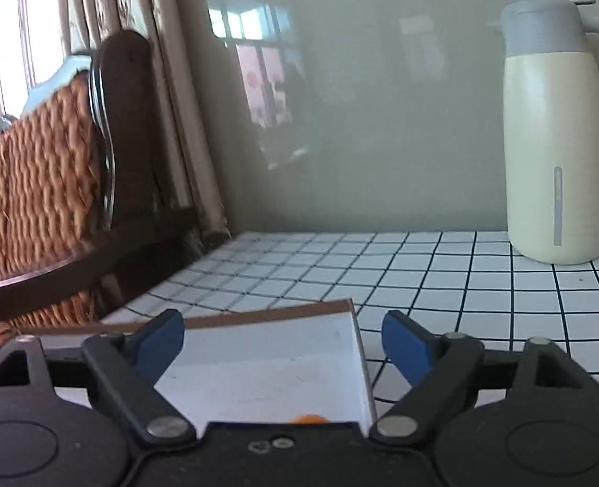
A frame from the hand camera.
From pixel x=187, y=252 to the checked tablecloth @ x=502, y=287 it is 53.0 centimeters.
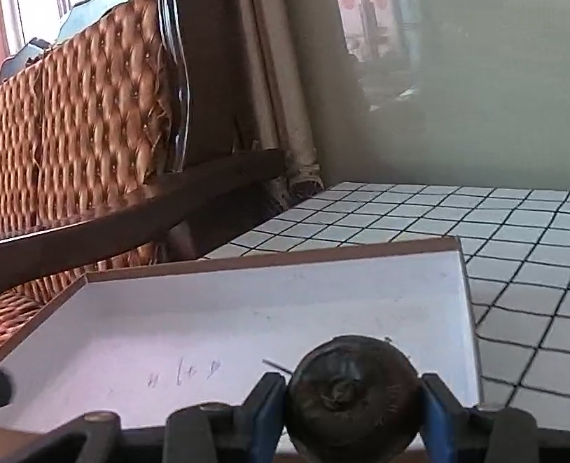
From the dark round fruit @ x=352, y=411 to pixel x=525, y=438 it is 5.0 centimeters.
